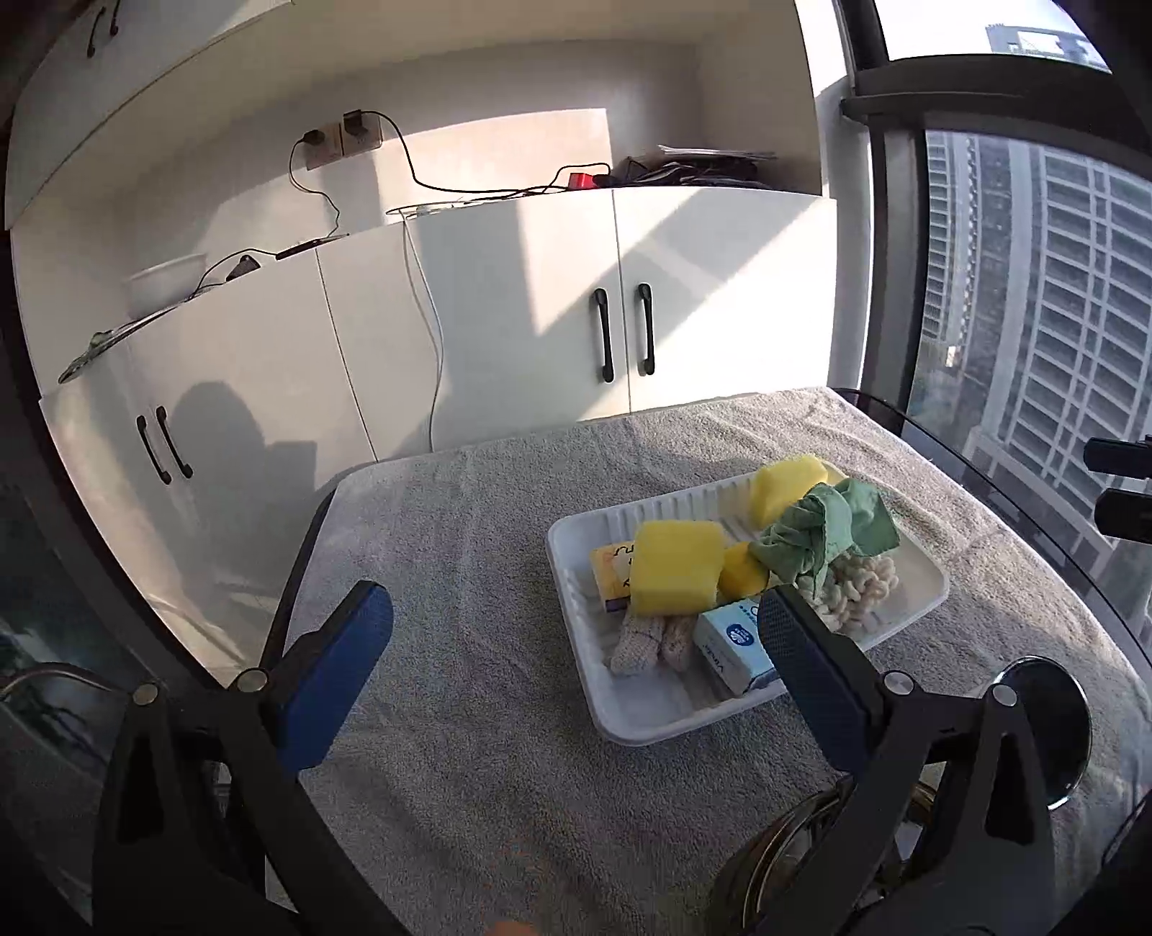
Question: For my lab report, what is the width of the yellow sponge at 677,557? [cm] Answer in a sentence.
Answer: The yellow sponge at 677,557 measures 5.8 centimeters across.

